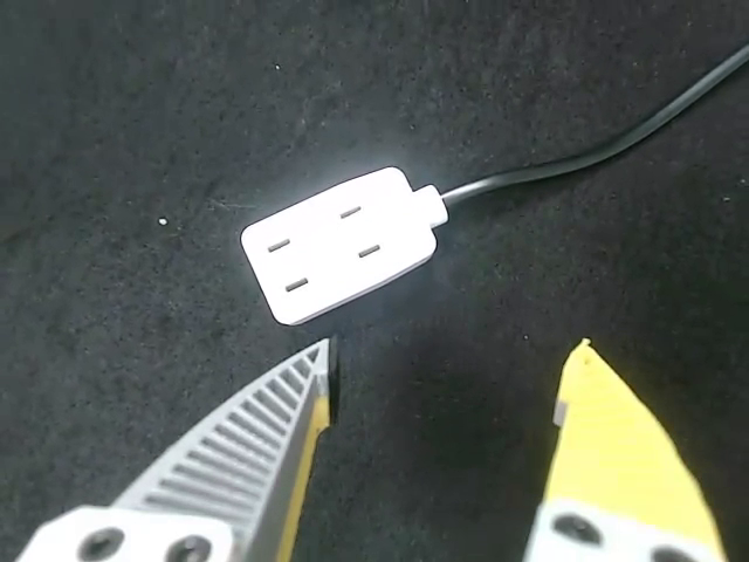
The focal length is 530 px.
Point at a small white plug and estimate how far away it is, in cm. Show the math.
Pixel: (342, 242)
Opposite edges: (259, 281), (441, 197)
Size in pixels = sqrt((441 - 259)^2 + (281 - 197)^2) = 200 px
Real size ≈ 5.7 cm
Distance = focal length * real size / size in pixels = 530 * 5.7 / 200 = 15.1 cm
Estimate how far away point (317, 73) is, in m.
0.167
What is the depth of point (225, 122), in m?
0.166
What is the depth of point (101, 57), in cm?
16.8
